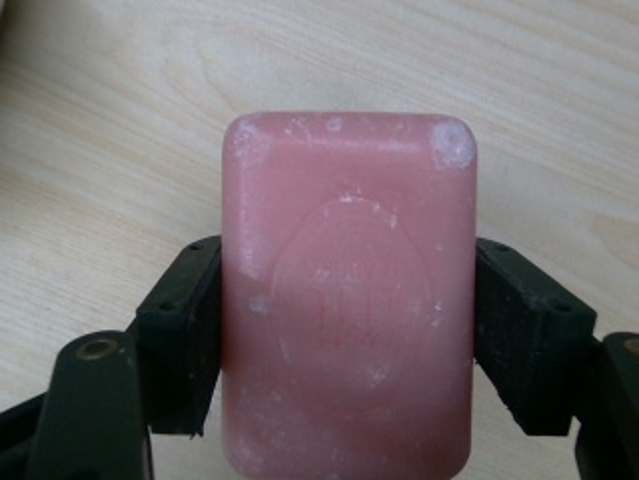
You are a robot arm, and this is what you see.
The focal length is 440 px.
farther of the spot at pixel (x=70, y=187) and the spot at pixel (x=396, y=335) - the spot at pixel (x=70, y=187)
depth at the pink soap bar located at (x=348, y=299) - 8.2 centimeters
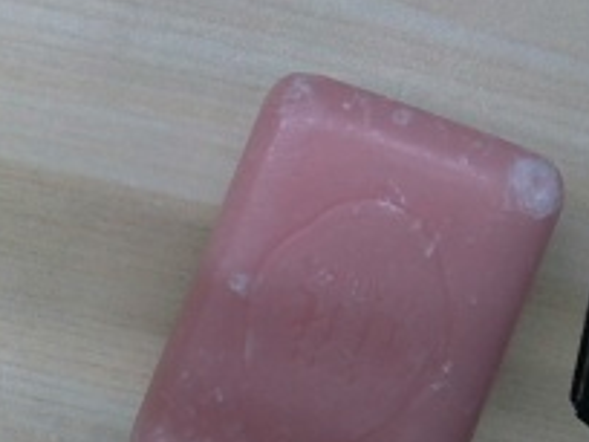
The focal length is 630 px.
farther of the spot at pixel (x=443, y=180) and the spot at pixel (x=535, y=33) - the spot at pixel (x=535, y=33)
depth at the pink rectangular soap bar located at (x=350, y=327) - 10.4 centimeters
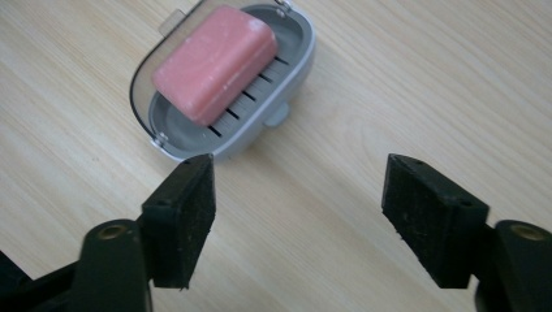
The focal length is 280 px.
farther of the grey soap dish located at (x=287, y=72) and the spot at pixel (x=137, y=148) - the spot at pixel (x=137, y=148)
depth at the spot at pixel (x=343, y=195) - 22.9 centimeters
